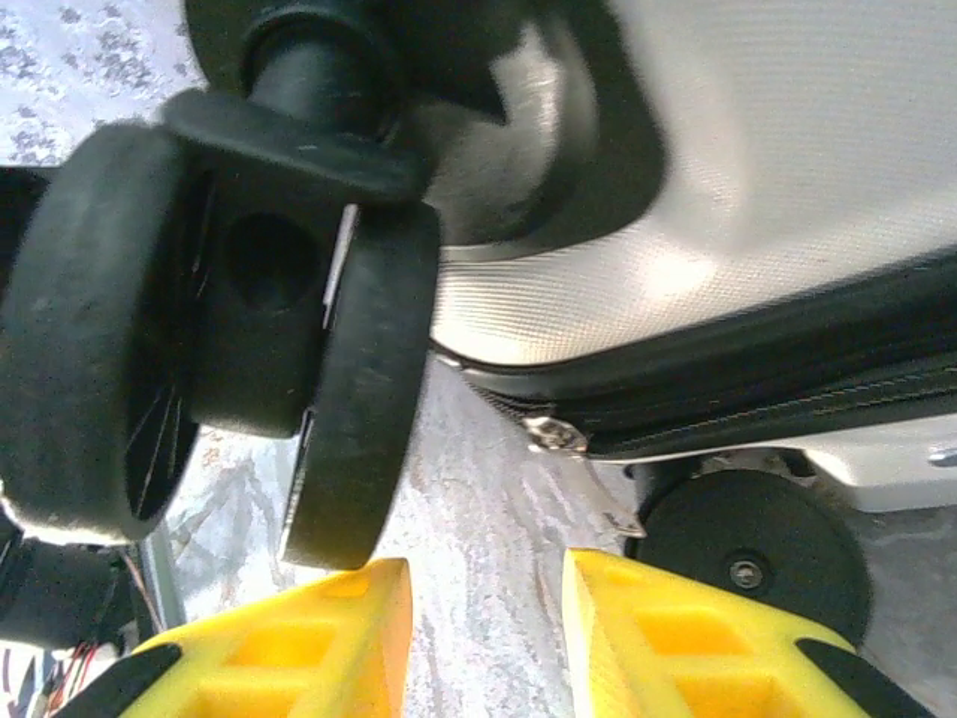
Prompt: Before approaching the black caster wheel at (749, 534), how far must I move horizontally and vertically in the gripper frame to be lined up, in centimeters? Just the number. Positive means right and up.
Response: +7.3, -3.9

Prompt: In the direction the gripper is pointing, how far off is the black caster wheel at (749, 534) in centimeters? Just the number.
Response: 5.4

